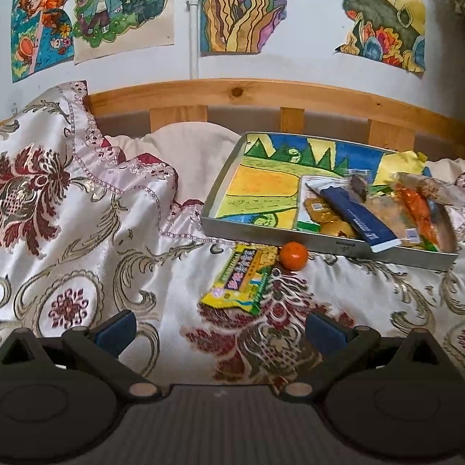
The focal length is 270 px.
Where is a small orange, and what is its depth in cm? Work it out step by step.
Location: (293, 255)
Edges: (279, 250), (306, 263)
Apparent span = √((306 - 279)² + (263 - 250)²) = 30 px
Actual span ≈ 3.4 cm
Depth = focal length × actual span / apparent span = 270 × 3.4 / 30 = 30.6 cm
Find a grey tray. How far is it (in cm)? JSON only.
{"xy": [216, 199], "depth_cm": 38.7}
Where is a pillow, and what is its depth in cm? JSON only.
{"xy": [190, 150], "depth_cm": 45.1}
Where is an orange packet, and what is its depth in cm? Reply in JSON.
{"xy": [415, 207], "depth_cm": 29.7}
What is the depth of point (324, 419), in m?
0.048
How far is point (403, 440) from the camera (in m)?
0.033
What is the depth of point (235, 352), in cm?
21.7
